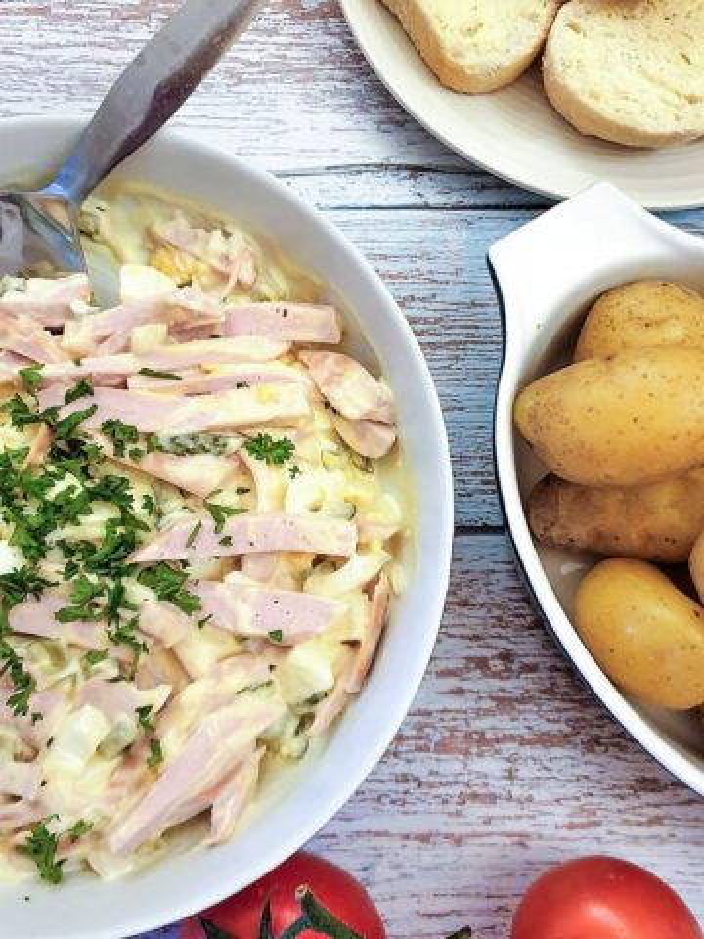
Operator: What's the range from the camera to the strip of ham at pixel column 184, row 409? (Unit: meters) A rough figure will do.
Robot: 0.57 m.
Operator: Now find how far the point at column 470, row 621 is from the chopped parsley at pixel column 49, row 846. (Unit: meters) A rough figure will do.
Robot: 0.15 m.
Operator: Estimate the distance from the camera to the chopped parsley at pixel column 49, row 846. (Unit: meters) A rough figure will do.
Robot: 0.56 m.
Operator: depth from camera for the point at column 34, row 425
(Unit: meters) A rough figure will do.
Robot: 0.57 m.
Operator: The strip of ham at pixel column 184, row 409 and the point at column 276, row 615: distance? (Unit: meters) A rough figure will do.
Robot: 0.06 m.
